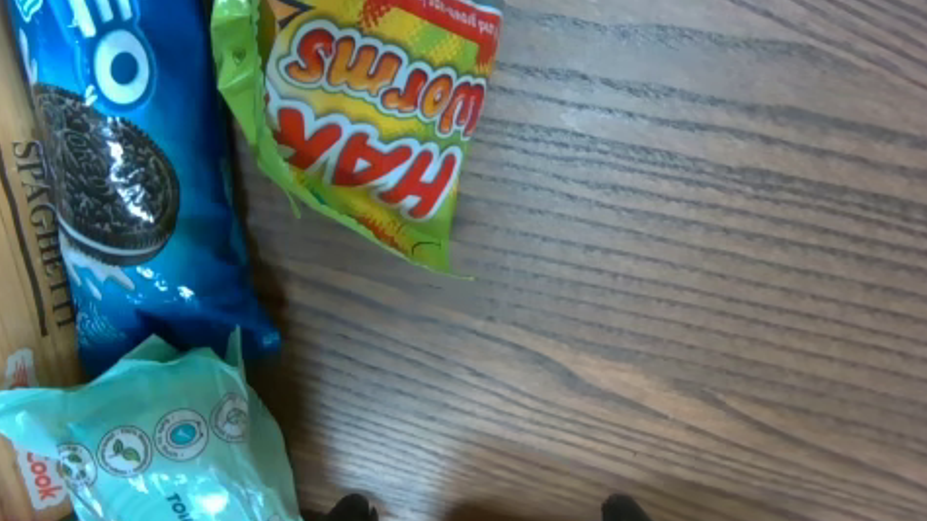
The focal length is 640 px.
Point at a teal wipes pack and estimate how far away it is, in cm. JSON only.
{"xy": [161, 441], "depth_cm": 17.4}
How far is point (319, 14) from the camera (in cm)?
12.6
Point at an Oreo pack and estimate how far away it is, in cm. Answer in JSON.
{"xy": [106, 8], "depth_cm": 15.1}
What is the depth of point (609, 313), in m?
0.224
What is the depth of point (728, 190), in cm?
21.3
